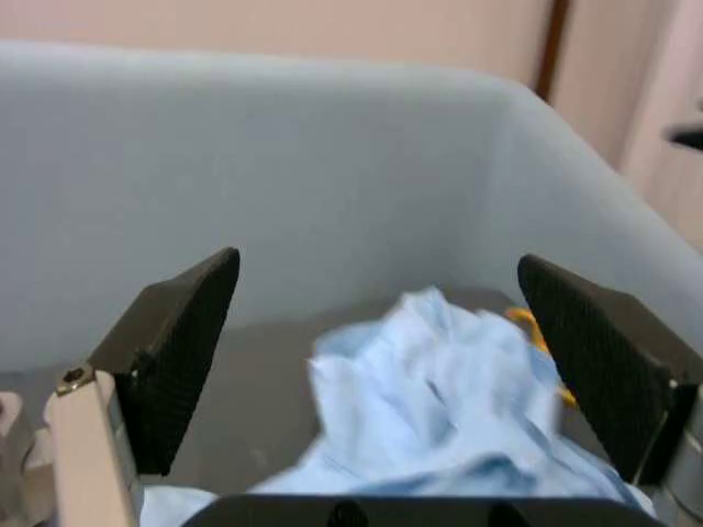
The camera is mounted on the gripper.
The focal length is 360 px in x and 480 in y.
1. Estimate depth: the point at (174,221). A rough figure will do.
Approximately 24 inches.
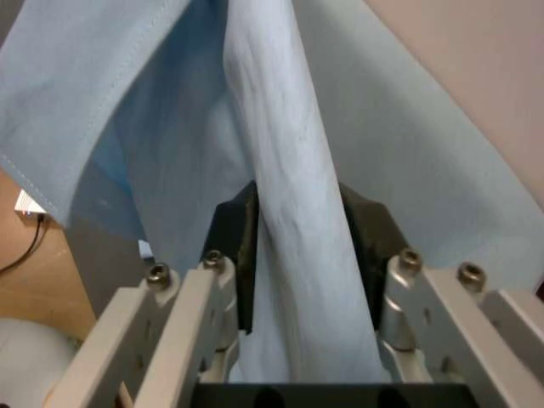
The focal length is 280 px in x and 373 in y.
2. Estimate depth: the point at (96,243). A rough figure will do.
Approximately 23 inches.
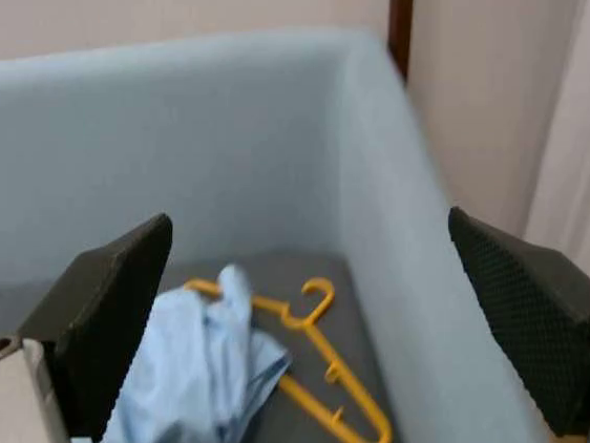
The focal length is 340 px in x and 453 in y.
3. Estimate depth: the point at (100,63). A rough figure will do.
Approximately 28 inches.
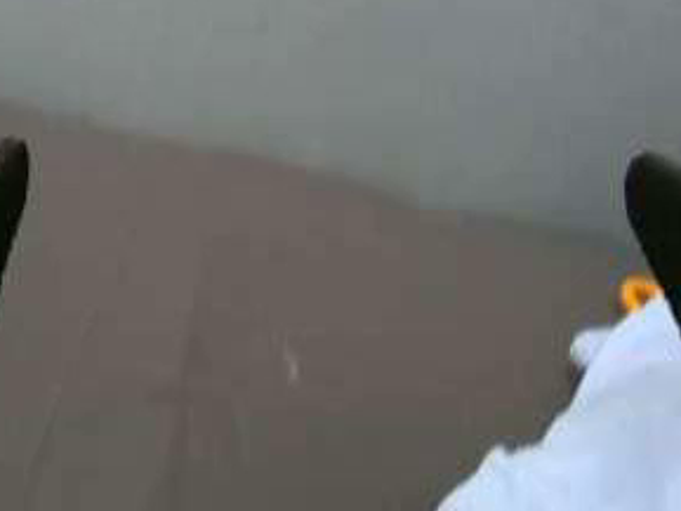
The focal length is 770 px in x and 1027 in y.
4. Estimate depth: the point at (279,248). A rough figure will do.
Approximately 24 inches.
